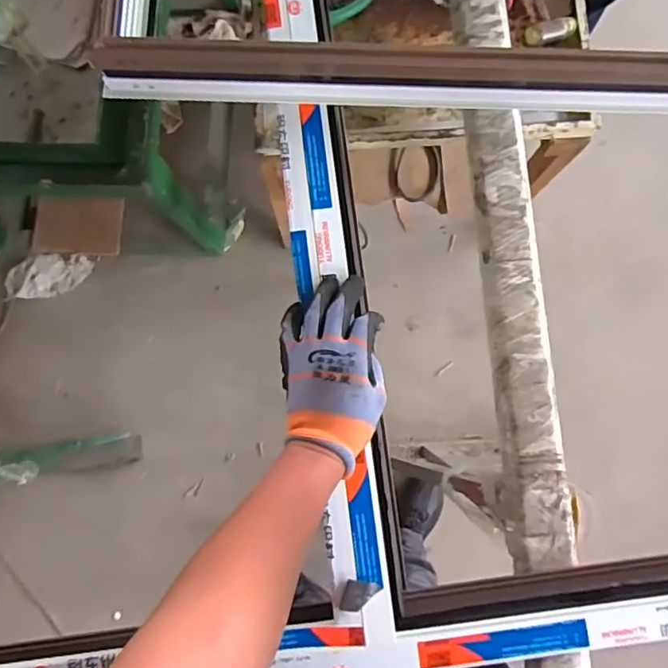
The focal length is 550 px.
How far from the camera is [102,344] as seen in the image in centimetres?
146.5

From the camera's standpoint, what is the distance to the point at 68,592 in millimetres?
1402

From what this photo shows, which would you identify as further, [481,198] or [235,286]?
[235,286]

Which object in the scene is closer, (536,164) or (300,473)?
(300,473)

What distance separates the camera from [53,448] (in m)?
1.209

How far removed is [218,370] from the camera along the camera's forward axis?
1487 mm

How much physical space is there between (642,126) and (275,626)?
60.40 inches

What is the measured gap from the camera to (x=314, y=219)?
1.809ft

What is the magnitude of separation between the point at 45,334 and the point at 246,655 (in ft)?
4.367

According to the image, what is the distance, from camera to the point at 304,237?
550mm

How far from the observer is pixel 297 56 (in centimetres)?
56.5

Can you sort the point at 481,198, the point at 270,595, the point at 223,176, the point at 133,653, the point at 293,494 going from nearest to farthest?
the point at 133,653, the point at 270,595, the point at 293,494, the point at 481,198, the point at 223,176

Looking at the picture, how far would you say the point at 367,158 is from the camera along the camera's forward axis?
1.223m

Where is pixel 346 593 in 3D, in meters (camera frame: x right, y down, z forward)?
(0.012, 0.237, 0.516)

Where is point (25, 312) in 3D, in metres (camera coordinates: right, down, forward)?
(-0.826, -0.061, 1.475)

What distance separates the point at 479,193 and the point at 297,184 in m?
0.220

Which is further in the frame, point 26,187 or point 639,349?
point 639,349

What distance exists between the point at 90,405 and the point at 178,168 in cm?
69.4

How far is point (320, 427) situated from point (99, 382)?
1.148 metres

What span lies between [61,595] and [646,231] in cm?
177.5

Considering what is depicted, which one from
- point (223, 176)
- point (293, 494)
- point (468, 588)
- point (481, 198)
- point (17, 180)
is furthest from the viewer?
point (223, 176)

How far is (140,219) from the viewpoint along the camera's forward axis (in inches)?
56.61

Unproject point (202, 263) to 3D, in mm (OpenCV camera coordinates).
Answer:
(-359, -196, 1486)
